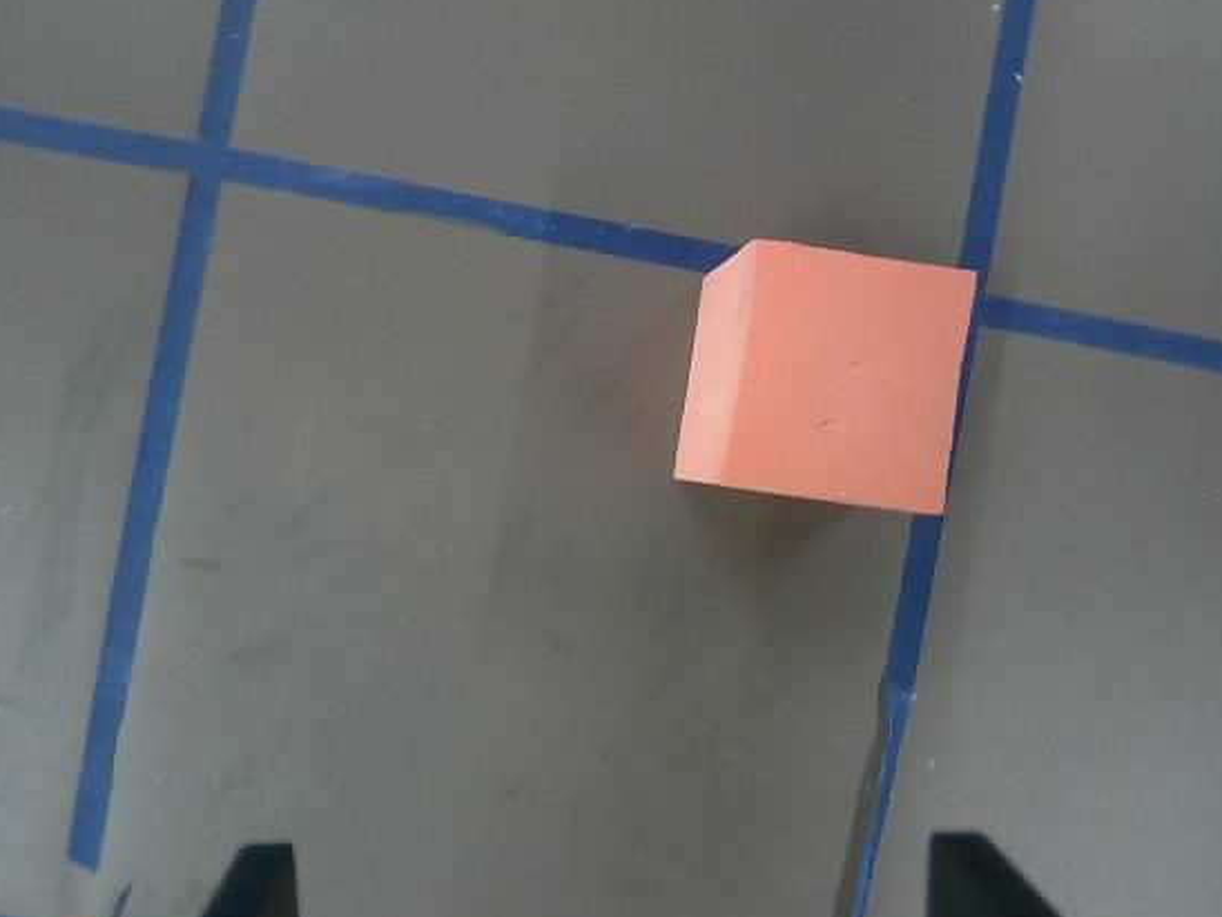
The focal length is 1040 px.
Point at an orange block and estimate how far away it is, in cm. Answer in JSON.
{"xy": [823, 384], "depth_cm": 25.9}
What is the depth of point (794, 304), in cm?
25.9
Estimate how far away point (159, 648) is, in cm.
30.9
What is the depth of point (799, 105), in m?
0.314
